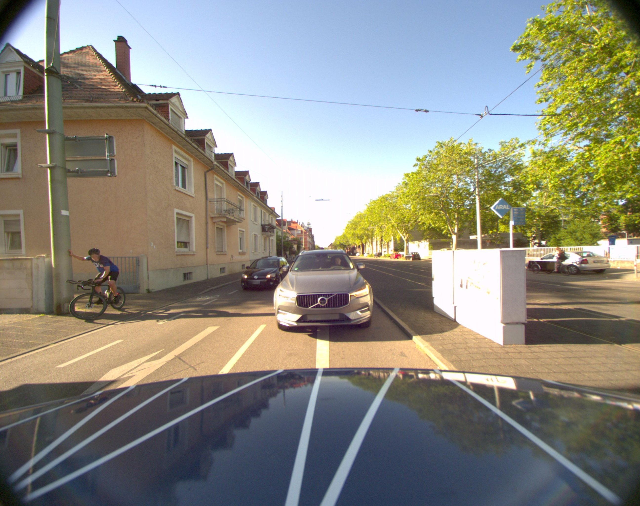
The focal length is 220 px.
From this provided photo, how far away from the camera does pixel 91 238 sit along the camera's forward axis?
9.23m

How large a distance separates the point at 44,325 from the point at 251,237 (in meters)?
17.6

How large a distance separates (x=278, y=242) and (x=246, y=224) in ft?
55.2

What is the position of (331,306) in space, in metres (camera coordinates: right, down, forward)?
(0.18, 0.87, 3.83)

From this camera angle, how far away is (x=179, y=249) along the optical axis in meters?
11.9

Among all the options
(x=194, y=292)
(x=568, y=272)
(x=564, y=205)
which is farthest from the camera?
(x=564, y=205)

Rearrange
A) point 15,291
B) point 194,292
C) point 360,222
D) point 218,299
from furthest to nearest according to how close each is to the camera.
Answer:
point 360,222 > point 194,292 > point 218,299 > point 15,291

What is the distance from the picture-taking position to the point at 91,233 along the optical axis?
30.3 ft

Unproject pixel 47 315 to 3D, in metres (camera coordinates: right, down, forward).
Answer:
(-7.19, 1.57, 5.90)

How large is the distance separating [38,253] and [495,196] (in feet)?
126

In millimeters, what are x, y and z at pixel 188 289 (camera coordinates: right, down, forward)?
(-6437, 1638, 10888)

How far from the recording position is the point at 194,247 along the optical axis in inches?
501

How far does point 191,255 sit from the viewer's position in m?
12.3

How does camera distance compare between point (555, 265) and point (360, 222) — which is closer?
point (555, 265)

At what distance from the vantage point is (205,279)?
13691mm

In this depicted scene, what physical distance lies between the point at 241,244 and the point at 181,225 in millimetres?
8961

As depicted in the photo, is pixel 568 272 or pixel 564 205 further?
pixel 564 205

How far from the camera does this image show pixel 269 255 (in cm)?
2980

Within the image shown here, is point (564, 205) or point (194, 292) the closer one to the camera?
point (194, 292)

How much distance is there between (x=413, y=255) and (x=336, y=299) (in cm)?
3914

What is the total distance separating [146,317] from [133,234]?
178 inches

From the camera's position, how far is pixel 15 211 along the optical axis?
30.2ft

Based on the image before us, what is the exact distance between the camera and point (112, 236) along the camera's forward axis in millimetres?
9228
